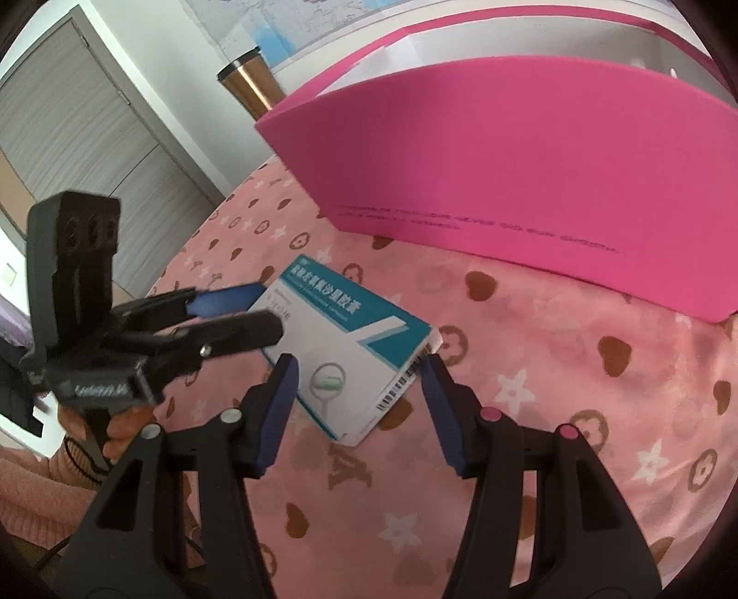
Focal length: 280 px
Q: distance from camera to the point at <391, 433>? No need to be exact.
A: Approximately 114 mm.
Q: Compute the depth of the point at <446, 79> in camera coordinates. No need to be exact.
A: Approximately 72 mm.
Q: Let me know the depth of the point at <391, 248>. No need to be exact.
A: Approximately 184 mm.
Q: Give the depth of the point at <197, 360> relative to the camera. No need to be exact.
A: Approximately 111 mm.
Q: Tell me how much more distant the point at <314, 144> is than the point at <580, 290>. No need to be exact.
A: Approximately 36 mm.
